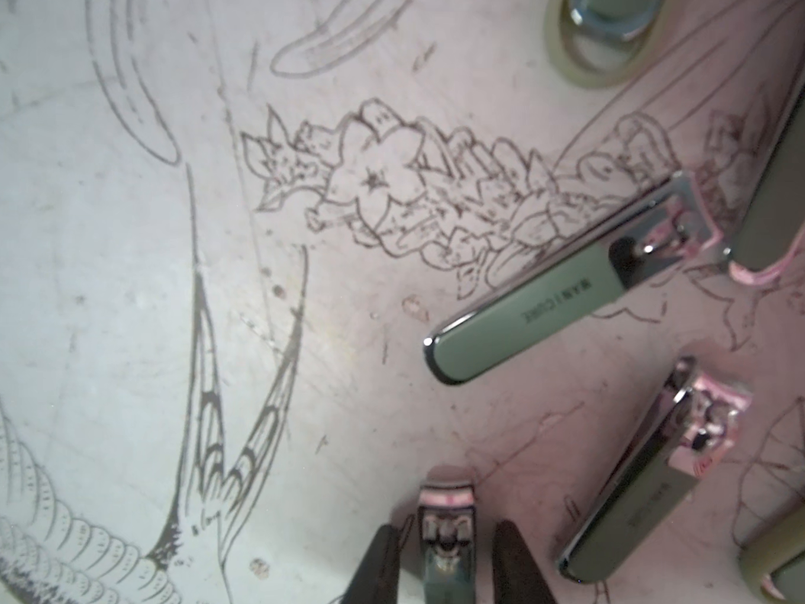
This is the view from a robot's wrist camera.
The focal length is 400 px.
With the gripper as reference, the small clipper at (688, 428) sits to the right.
